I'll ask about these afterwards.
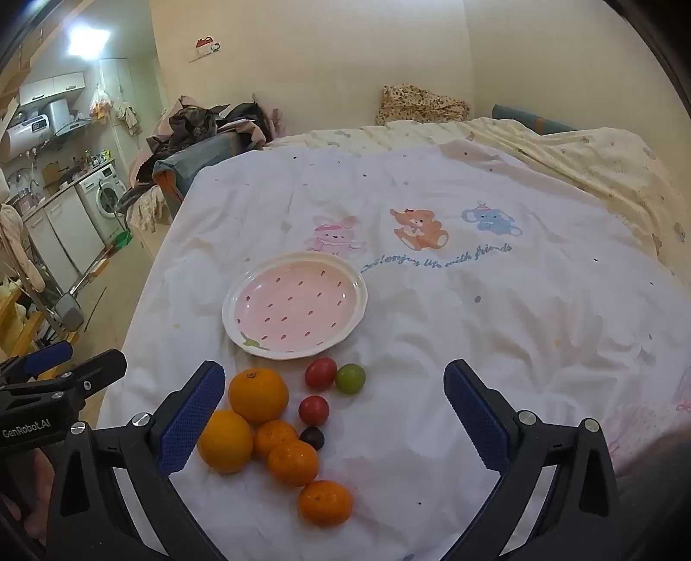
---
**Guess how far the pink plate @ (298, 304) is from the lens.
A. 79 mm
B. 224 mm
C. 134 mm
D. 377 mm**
D

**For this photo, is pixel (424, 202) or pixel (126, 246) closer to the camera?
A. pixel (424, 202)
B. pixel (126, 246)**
A

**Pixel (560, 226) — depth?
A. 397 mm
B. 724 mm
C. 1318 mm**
A

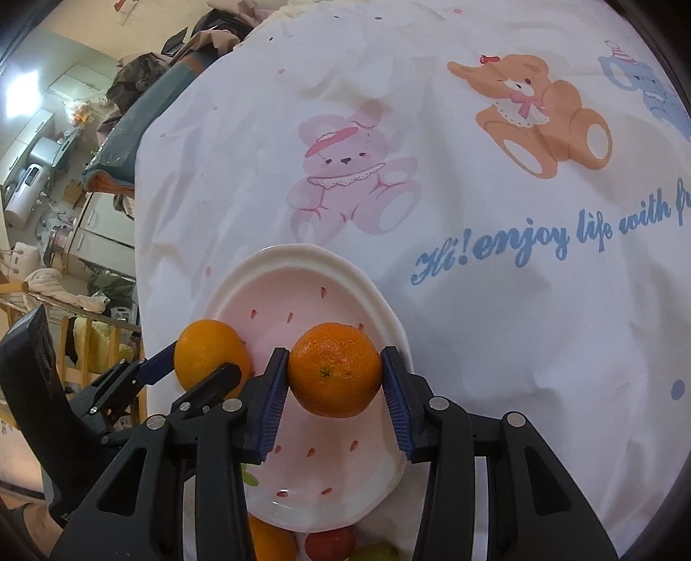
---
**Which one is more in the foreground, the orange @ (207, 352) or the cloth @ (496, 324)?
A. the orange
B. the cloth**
B

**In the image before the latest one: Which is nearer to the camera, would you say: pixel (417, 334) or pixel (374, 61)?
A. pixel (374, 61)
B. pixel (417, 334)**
B

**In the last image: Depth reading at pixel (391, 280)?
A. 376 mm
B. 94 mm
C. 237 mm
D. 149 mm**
D

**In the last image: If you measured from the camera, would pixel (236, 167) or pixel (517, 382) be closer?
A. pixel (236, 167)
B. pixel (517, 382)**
B

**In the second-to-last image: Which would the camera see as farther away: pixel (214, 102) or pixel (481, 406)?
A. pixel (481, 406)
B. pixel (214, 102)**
B

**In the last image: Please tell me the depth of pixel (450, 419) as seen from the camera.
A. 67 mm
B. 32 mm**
A

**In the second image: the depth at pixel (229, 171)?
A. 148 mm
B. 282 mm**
B

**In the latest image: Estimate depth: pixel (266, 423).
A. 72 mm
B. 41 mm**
A

